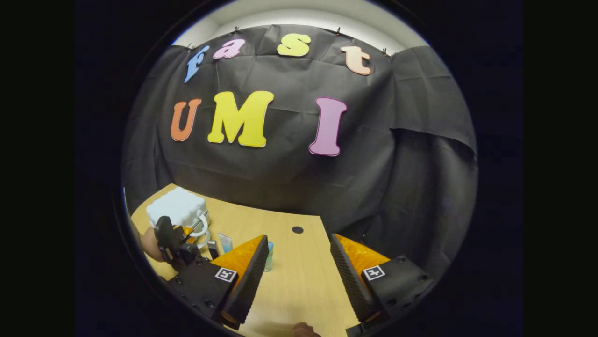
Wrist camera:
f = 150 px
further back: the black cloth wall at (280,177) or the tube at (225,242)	The black cloth wall
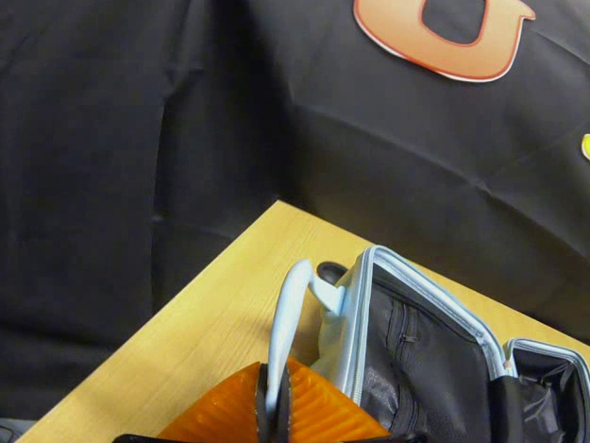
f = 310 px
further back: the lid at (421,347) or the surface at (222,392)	The lid at (421,347)
